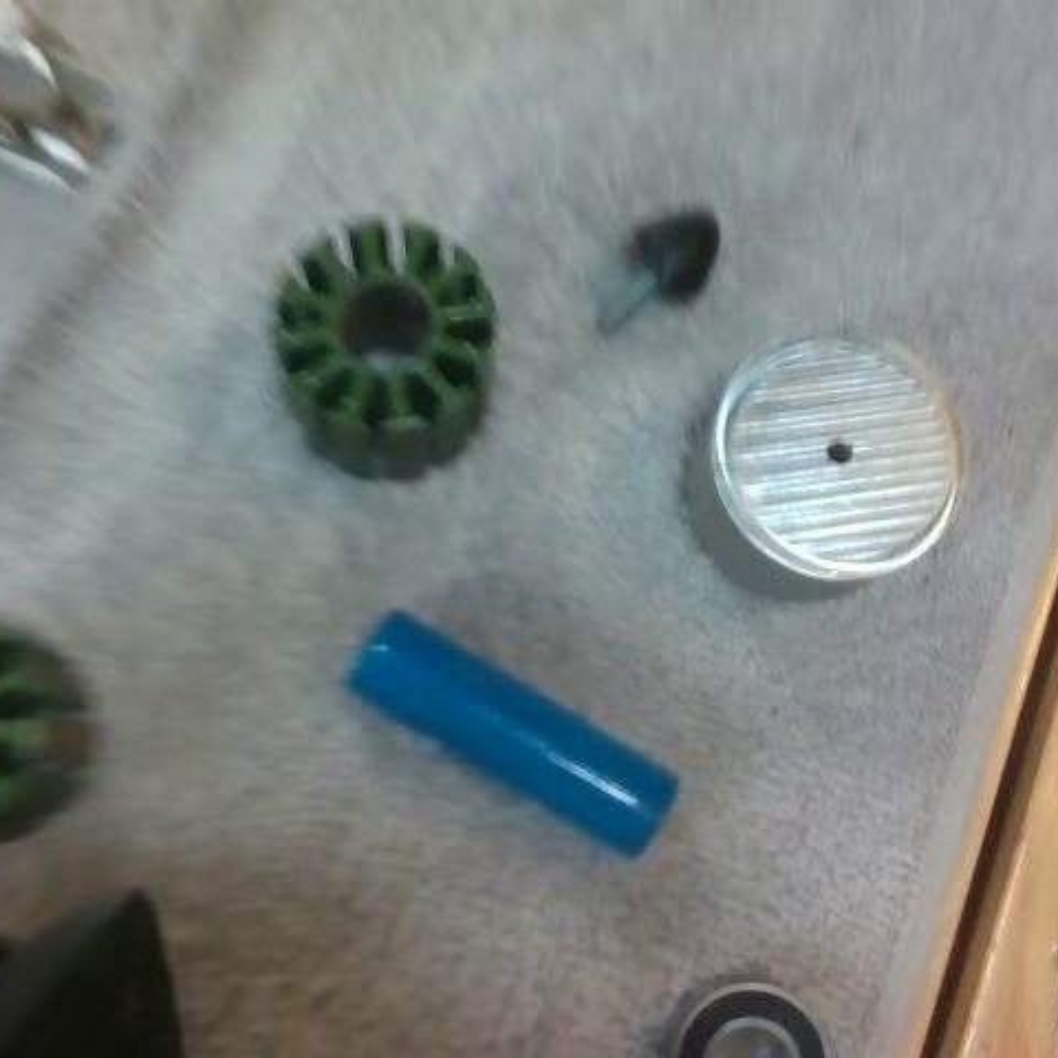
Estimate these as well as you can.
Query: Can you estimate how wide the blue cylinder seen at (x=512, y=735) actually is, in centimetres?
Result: about 1.7 centimetres
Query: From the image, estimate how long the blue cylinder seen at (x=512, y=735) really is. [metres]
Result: about 0.061 metres
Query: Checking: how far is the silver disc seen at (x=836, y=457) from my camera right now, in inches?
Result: about 9.6 inches
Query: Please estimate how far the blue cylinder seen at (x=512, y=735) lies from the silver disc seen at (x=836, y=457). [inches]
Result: about 3.0 inches
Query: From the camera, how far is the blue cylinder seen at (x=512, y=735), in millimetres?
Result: about 235 millimetres
